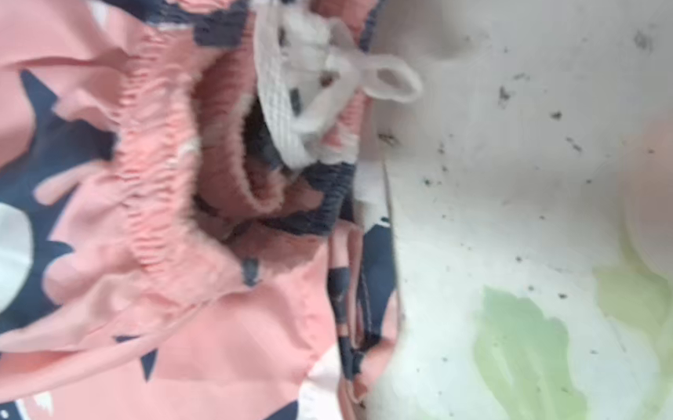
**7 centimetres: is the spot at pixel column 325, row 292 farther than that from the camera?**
yes

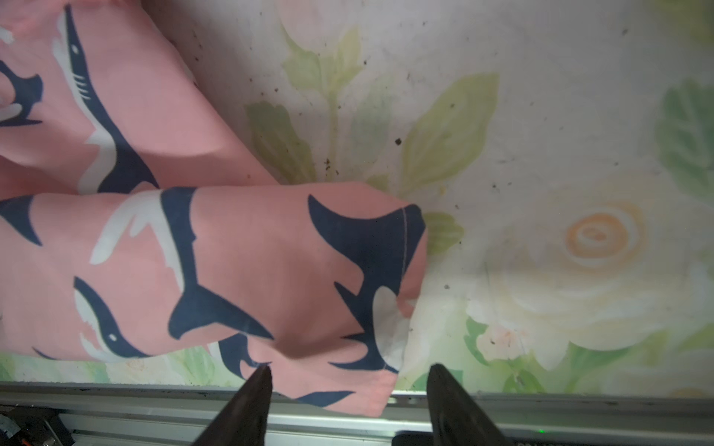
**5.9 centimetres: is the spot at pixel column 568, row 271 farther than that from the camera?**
yes

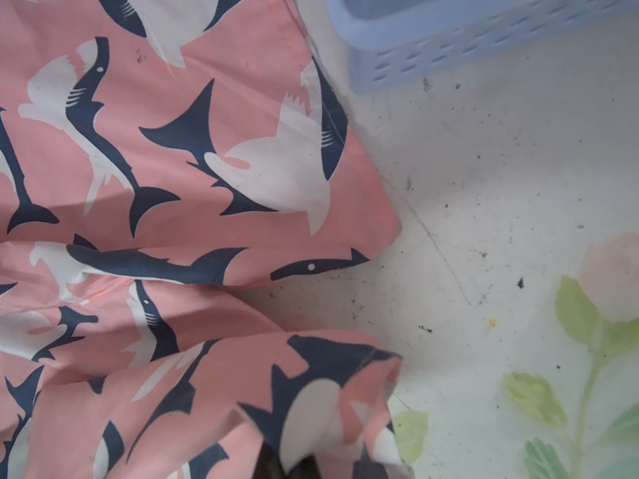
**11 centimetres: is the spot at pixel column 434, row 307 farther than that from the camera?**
yes

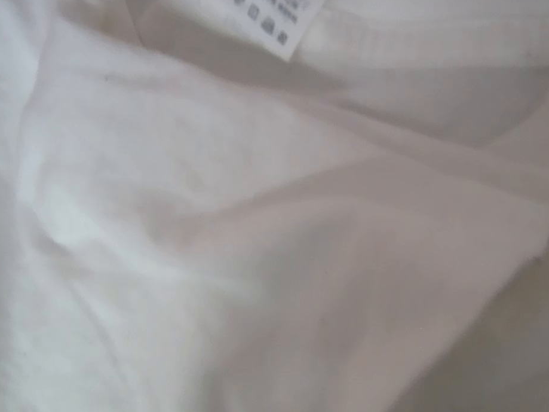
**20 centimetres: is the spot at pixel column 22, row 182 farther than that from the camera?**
no

